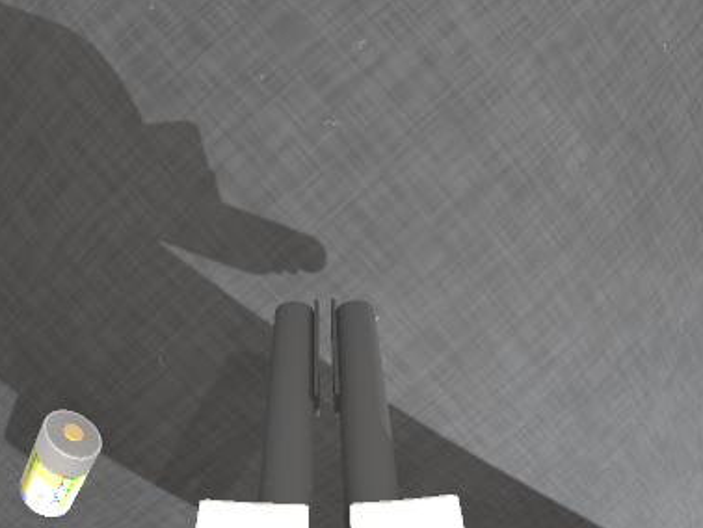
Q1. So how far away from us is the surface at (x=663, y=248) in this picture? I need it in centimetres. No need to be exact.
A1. 17 centimetres

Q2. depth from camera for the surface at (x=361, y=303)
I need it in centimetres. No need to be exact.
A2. 13 centimetres

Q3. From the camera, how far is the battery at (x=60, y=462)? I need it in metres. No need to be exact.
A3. 0.14 metres

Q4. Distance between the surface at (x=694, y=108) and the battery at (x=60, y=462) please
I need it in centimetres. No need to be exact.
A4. 31 centimetres

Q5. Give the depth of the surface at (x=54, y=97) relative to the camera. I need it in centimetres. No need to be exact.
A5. 13 centimetres

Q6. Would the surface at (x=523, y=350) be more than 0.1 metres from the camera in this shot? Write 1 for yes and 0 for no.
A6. 1

